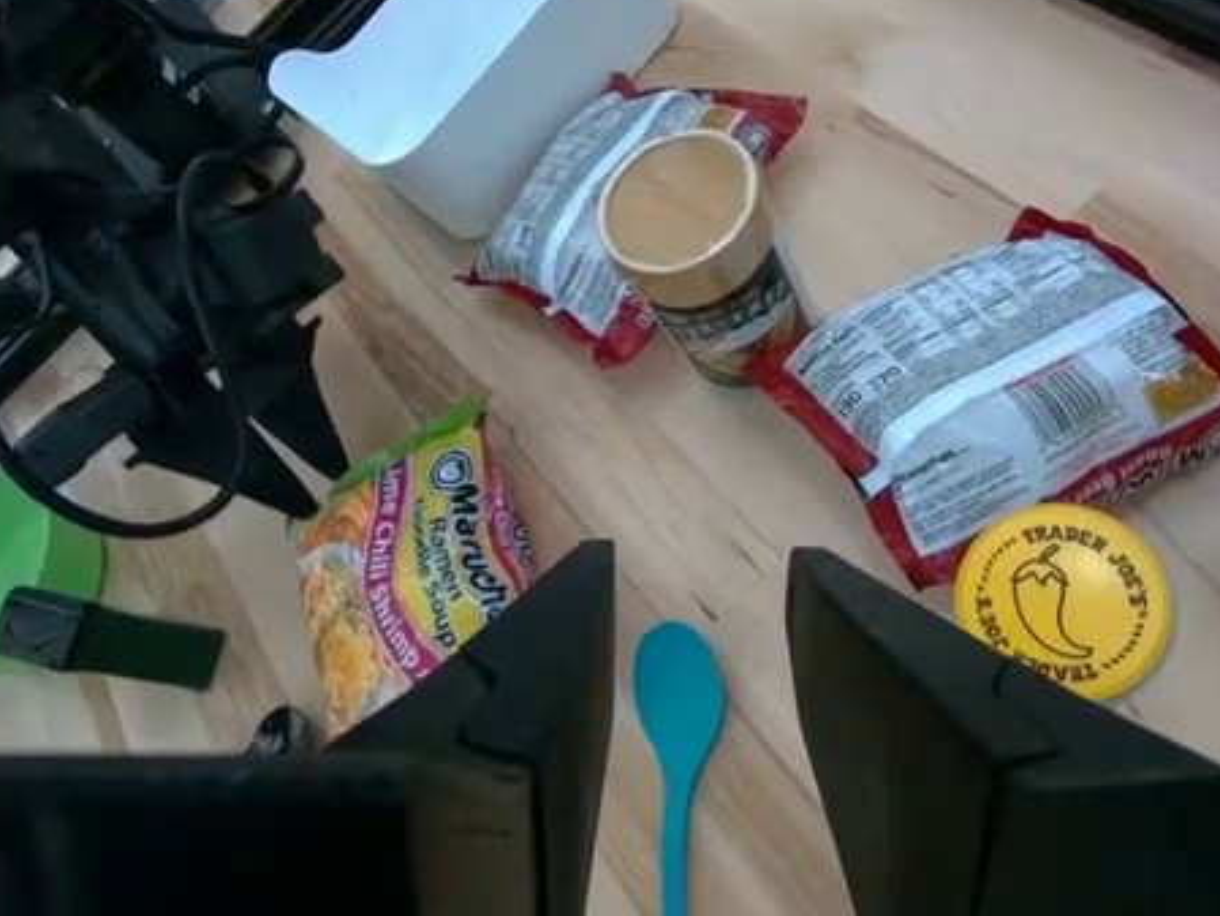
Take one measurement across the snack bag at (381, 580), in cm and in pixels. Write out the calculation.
Physical size ≈ 10.4 cm
Edges: (308, 624), (512, 503)
Apparent size = √((512 - 308)² + (624 - 503)²) = 237 px
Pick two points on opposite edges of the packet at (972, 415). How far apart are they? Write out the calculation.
Physical size ≈ 12.4 cm
Edges: (857, 478), (1175, 306)
Apparent size = √((1175 - 857)² + (478 - 306)²) = 362 px
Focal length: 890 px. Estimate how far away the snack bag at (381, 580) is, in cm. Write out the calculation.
Depth = focal length × physical size / apparent size = 890 × 10.4 / 237 = 39.1 cm
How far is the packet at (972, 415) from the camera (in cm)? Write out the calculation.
Depth = focal length × physical size / apparent size = 890 × 12.4 / 362 = 30.5 cm
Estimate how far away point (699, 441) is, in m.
0.392
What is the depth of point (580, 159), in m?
0.422
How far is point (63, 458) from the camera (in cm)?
32.0
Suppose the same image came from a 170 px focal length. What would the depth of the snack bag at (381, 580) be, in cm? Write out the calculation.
Depth = focal length × physical size / apparent size = 170 × 10.4 / 237 = 7.5 cm
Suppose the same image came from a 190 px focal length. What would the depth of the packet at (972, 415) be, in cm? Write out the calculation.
Depth = focal length × physical size / apparent size = 190 × 12.4 / 362 = 6.5 cm
